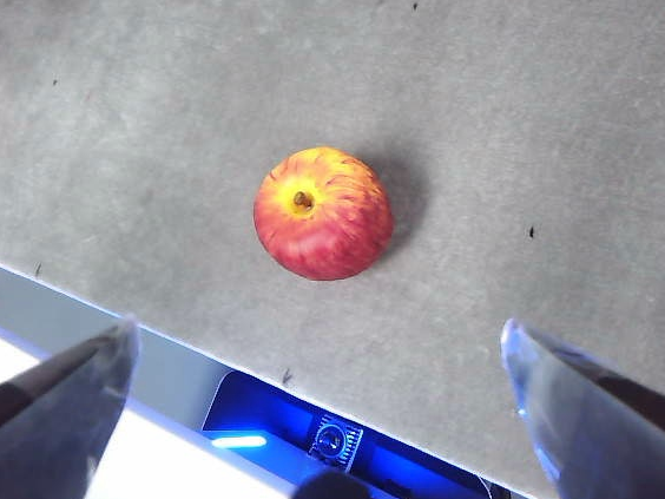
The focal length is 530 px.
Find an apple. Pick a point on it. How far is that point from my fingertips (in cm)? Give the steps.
Where the fingertips would meet: at (324, 334), depth ≈ 13.4 cm
Apple: at (322, 215), depth ≈ 26.2 cm
Forward = object depth - fingertip depth = 26.2 - 13.4 = 12.8 cm
Right of the fingertips ≈ -0.1 cm
Down from the fingertips ≈ -3.4 cm
Straight-line distance = sqrt(forward^2 + right^2 + down^2) = sqrt(12.8^2 + (-0.1)^2 + (-3.4)^2) = 13.2 cm
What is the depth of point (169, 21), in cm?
41.4
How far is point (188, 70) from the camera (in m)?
0.396
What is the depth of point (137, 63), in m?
0.416
